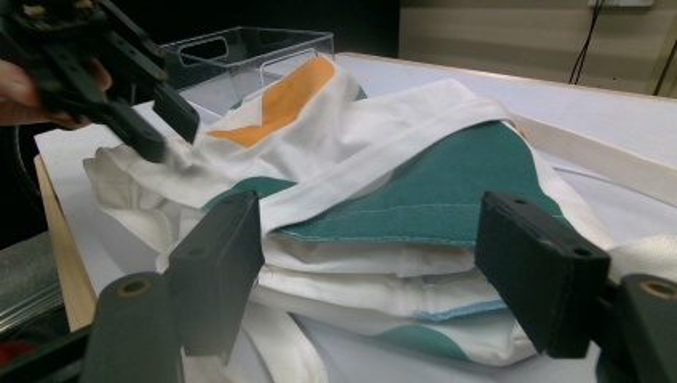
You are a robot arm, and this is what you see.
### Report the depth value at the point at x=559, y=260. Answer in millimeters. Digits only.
68

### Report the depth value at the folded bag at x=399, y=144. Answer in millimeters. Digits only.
219

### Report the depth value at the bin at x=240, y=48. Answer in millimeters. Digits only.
693

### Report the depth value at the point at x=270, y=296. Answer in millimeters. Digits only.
188

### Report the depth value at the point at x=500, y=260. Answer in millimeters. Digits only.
88

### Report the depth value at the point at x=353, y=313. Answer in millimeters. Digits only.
179

